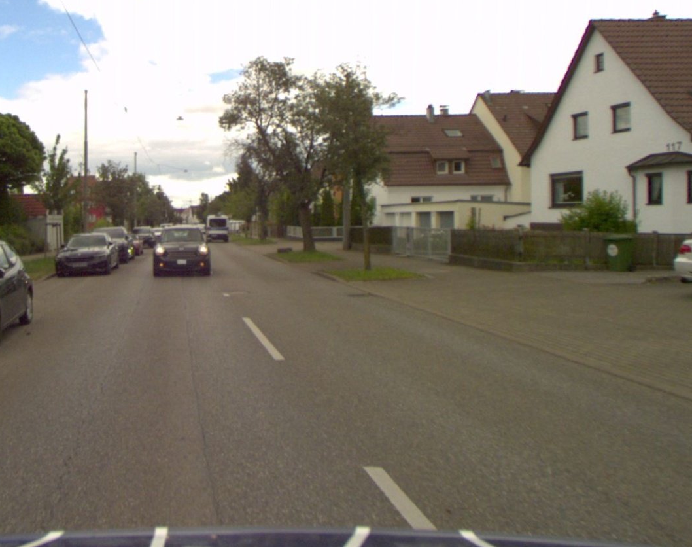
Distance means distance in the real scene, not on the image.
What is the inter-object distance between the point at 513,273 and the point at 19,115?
29.0 meters

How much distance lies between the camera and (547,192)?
1287 inches

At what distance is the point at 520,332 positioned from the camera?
10.1 m

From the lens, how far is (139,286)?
50.3 feet

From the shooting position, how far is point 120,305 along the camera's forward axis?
11880 mm

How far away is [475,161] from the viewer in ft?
168

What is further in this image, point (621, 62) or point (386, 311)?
point (621, 62)

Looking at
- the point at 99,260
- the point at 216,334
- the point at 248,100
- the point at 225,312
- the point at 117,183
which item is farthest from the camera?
the point at 117,183

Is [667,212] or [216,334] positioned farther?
[667,212]

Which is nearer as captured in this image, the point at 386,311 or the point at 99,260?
the point at 386,311

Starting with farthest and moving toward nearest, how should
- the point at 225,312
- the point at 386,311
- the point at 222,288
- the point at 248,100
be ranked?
the point at 248,100 > the point at 222,288 > the point at 386,311 > the point at 225,312

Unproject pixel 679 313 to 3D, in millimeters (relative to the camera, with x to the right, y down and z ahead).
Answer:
(4961, 570, 11730)

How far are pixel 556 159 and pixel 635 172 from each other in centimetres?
441

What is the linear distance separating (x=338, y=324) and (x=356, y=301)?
368cm

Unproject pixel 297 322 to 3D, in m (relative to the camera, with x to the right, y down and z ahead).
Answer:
(-0.94, 0.83, 10.48)

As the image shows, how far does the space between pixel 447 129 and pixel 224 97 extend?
2823 cm

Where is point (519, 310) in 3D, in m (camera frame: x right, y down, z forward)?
(2.80, 0.62, 12.20)

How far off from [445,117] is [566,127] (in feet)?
78.0

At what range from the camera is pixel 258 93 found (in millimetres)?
26419

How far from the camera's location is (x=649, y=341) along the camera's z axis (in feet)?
31.2

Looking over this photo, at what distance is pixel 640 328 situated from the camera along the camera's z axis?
1042 cm

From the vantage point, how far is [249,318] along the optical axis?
10755 millimetres

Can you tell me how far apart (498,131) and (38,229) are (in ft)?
121
